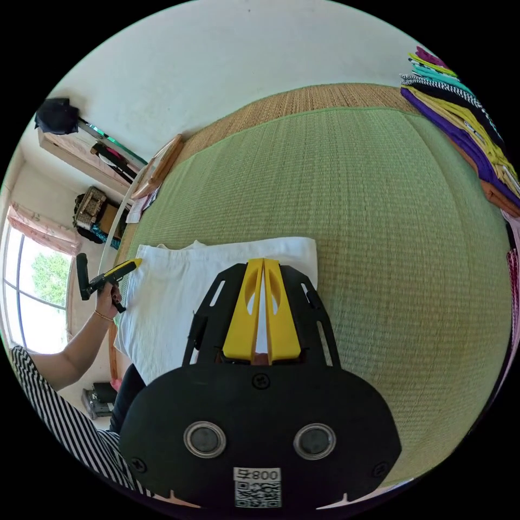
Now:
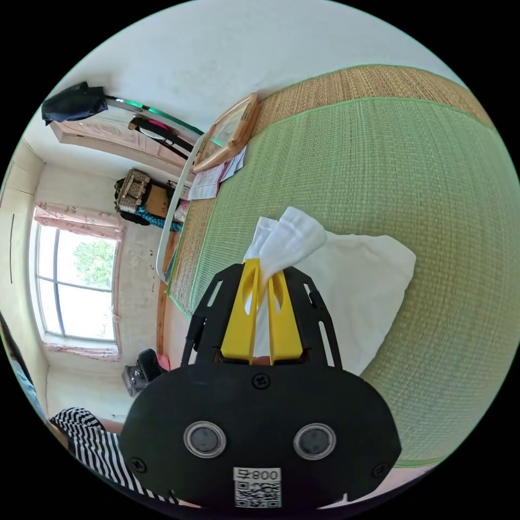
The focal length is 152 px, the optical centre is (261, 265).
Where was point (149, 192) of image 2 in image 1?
[104, 211]
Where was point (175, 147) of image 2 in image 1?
[125, 174]
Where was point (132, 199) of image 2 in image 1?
[88, 216]
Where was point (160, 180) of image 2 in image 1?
[115, 199]
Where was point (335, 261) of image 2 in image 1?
[167, 261]
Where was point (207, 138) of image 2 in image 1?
[145, 170]
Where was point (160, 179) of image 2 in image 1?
[115, 198]
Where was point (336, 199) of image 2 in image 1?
[180, 221]
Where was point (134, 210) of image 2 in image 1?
[89, 227]
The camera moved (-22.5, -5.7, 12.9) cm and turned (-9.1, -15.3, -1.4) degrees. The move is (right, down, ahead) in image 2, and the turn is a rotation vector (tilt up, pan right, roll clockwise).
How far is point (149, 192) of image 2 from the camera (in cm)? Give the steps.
Same point in image 1: (104, 211)
Lens distortion: too large to triangulate
Depth ≈ 140.9 cm
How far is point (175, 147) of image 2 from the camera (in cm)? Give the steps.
Same point in image 1: (125, 174)
Lens distortion: too large to triangulate
Depth ≈ 68.8 cm
